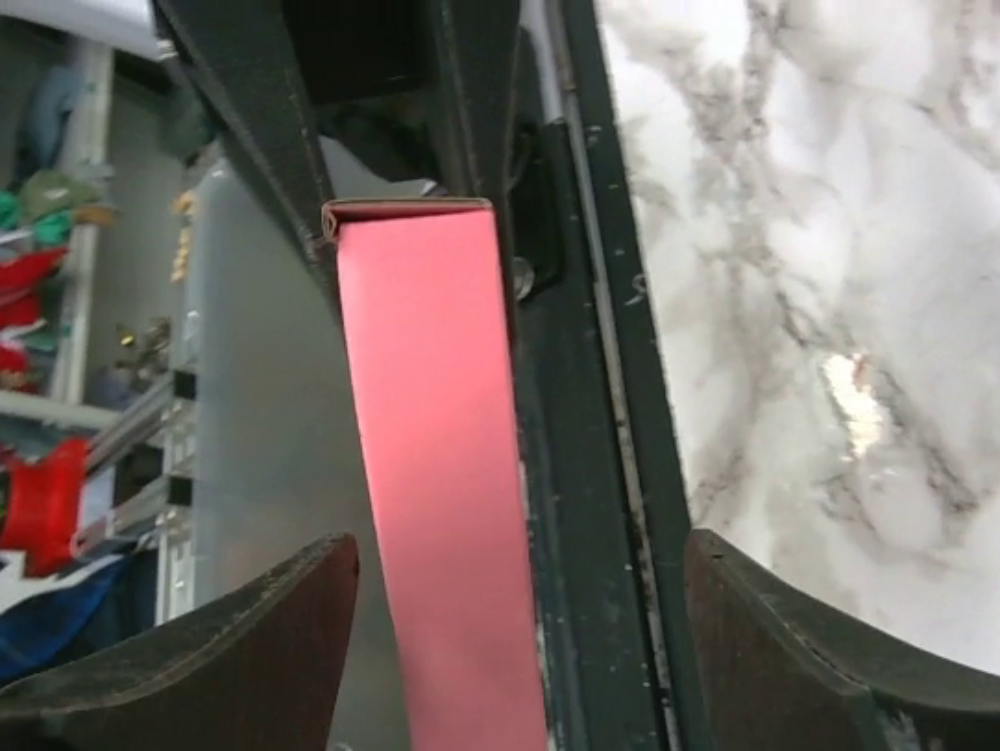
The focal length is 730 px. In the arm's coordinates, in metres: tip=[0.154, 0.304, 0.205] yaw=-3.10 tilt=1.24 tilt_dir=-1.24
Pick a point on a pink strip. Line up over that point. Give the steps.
Pink strip: at (422, 285)
Spot straight below the gripper: (845, 587)
Gap right in the image ≈ 0.023 m, ignoring height (the point only appears left of the landing spot because of the viewpoint)
Gap up in the image ≈ 0.032 m
Image right, in the arm's axes = (cos(yaw), sin(yaw)) = (cos(-3.10), sin(-3.10)) = (-0.999, -0.042)
Image up, in the arm's axes = (-sin(yaw), cos(yaw)) = (0.042, -0.999)
Move = gap right × image right + gap up × image up = 0.023 × (-0.999, -0.042) + 0.032 × (0.042, -0.999) = (-0.022, -0.033) m
Goal = tip + move = (0.154, 0.304) + (-0.022, -0.033) = (0.132, 0.271) m
Length of the move = √((-0.022)² + (-0.033)²) = 0.040 m
Lined up already (within 0.02 m)? 0.040 ≥ 0.02, so no
